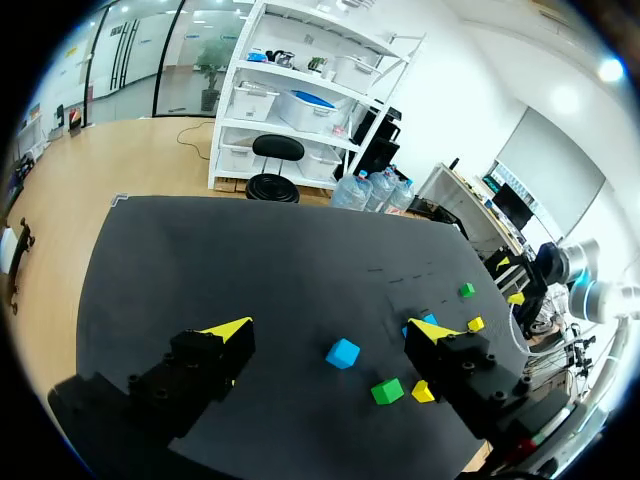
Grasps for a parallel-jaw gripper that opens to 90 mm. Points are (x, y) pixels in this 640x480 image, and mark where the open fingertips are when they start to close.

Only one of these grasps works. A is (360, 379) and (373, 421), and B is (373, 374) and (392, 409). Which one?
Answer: B

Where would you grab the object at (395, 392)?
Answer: [[376, 373], [389, 410]]

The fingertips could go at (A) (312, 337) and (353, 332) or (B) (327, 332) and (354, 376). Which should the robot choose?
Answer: B

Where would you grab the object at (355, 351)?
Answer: [[322, 346], [354, 365]]

